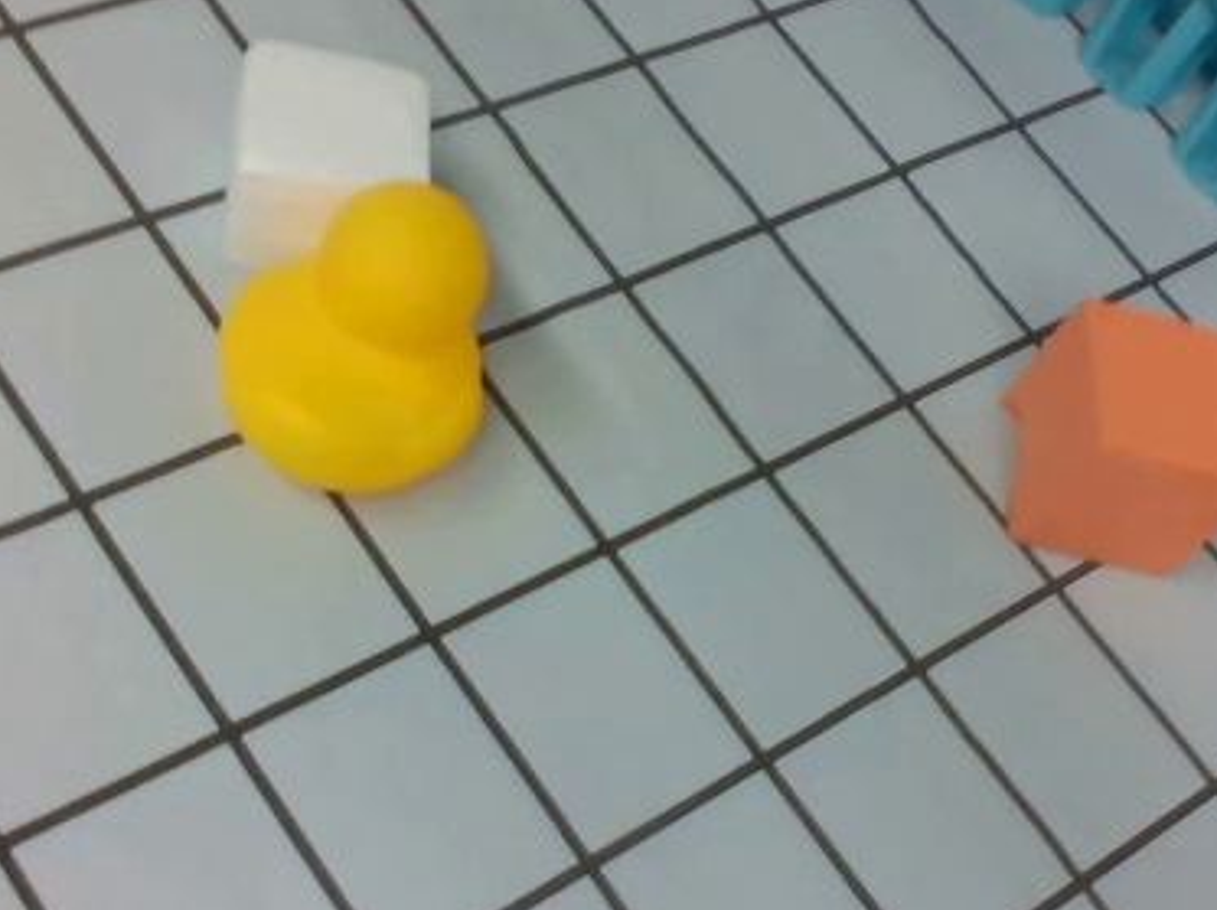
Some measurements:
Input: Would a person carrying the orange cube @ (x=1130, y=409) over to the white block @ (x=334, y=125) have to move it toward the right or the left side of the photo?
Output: Left
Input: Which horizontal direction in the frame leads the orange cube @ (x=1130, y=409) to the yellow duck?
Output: Left
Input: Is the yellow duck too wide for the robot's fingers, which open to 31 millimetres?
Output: Yep
